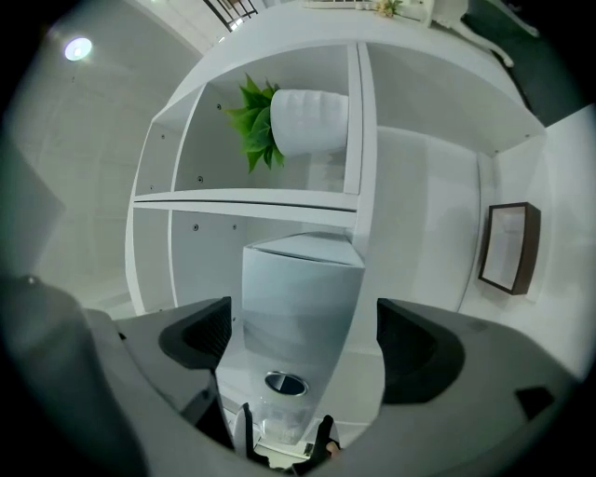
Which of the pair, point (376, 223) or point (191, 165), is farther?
point (376, 223)

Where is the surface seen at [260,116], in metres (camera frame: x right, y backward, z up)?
(-0.051, -0.146, 0.150)

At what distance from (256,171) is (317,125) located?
0.322 meters

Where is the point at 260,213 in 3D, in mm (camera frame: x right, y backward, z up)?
(-46, -159, 24)

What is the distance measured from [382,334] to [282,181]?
1.374ft

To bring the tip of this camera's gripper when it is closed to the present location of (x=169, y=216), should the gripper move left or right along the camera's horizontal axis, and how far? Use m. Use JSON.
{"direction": "left", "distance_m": 0.251}

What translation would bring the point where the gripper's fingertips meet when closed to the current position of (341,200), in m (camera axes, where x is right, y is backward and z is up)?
(0.048, -0.028, 0.087)

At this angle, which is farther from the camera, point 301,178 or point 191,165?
point 301,178

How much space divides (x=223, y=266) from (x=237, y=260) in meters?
0.062

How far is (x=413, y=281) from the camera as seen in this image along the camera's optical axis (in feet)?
1.070

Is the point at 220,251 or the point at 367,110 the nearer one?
the point at 367,110

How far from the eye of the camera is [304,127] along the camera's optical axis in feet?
0.525

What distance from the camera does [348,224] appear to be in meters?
0.134

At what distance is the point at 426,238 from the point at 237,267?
0.579 metres

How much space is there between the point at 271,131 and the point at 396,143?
369 mm

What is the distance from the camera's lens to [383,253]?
0.347 m

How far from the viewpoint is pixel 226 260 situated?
384mm

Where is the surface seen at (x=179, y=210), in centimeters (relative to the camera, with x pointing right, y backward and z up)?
(-21.7, -20.6, 4.4)

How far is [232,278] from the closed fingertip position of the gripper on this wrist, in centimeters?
38.5

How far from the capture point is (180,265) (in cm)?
24.3

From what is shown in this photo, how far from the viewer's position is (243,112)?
0.147 meters

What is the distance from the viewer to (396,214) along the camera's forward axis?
334 millimetres

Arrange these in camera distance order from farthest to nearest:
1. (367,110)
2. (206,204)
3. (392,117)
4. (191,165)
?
(392,117) → (191,165) → (206,204) → (367,110)

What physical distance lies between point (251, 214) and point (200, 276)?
0.858 feet

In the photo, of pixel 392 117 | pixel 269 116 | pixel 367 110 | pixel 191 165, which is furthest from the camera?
pixel 392 117

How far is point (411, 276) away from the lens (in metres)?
0.328

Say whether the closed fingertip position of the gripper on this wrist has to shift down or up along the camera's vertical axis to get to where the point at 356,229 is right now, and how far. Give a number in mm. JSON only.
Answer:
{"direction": "up", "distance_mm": 58}
